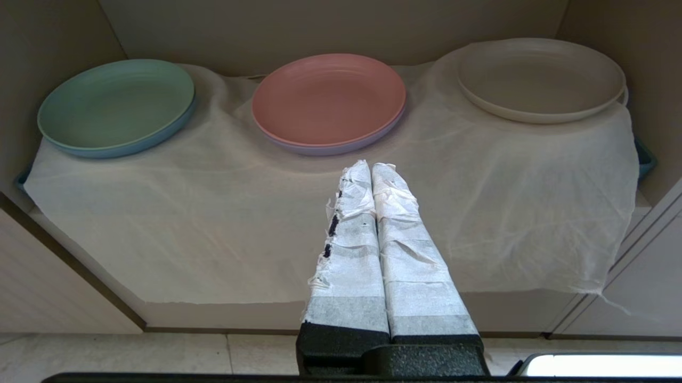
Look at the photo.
[request] Guess how far the cream plate near (538, 77) is from the lens.
[reply] Its depth is about 48.4 cm.
[request] Tell me the distance from the camera to the point at (557, 299).
[reply] That's 54.9 cm.
[request] Range to the green plate near (115, 103)?
[reply] Close to 48.1 cm.
[request] For this image, determine the depth of the point at (257, 184).
[reply] I'd estimate 37.9 cm.
[request] Pick the nearer of the point at (475, 44) and the point at (142, 126).
[reply] The point at (142, 126) is closer to the camera.
